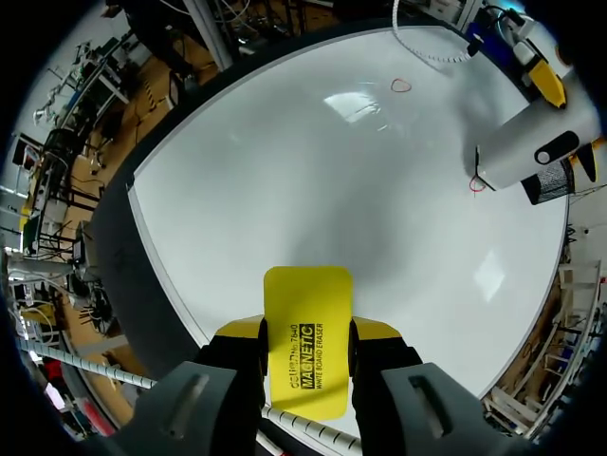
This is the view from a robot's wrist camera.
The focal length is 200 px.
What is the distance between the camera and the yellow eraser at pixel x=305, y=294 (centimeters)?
10 cm
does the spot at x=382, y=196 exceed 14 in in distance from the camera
no
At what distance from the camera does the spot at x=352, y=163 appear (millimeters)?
182 mm
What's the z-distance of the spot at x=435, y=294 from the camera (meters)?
0.16 m
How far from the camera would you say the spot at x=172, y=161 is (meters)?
0.20 m
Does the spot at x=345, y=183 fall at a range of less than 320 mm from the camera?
yes
